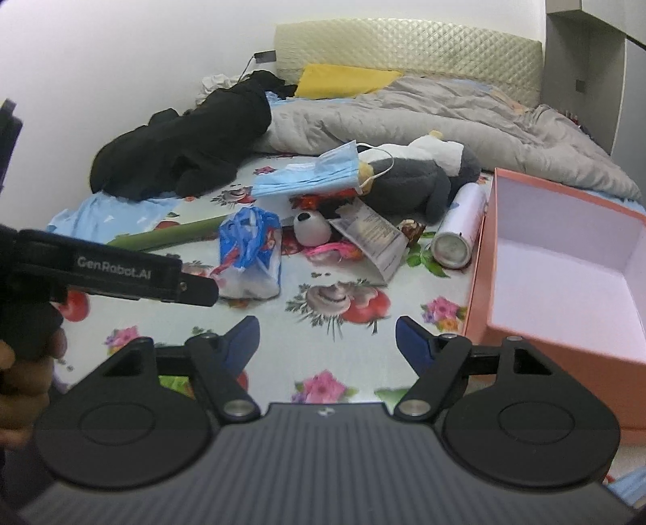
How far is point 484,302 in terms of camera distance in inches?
8.08

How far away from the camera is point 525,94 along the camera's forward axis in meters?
1.464

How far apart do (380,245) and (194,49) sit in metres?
1.910

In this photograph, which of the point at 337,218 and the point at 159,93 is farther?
the point at 159,93

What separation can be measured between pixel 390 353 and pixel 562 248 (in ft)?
1.201

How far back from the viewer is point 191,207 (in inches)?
22.93

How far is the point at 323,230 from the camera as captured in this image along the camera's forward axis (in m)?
0.429

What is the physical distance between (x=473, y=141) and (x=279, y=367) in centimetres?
66.6

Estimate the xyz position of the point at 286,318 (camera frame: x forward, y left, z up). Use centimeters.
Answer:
(34.1, 4.8, -8.0)

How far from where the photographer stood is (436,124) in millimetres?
679

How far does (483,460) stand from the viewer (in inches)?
1.46

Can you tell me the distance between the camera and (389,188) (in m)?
0.427

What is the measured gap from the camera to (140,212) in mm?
587

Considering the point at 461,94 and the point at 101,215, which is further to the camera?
the point at 461,94

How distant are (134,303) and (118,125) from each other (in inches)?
52.31

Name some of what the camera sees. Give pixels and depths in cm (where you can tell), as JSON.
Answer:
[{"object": "orange box", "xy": [480, 263]}, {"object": "yellow pillow", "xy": [347, 81], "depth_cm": 160.8}]

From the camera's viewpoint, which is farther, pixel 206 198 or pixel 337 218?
pixel 206 198

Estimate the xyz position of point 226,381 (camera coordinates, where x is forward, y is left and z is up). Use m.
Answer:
(0.065, 0.025, -0.032)
